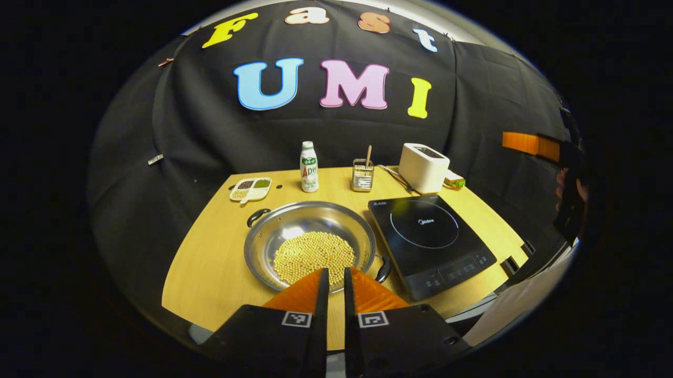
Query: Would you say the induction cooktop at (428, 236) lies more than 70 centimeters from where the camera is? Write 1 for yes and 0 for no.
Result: 0
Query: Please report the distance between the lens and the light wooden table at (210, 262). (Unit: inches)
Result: I'd estimate 12.2 inches.
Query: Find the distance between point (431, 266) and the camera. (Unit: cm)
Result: About 28.1 centimeters.
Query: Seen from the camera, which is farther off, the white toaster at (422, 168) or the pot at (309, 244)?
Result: The white toaster is farther.
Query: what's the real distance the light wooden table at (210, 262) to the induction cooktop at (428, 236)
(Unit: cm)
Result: They're about 56.3 centimeters apart.
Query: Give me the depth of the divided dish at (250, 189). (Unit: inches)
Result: Around 23.8 inches.
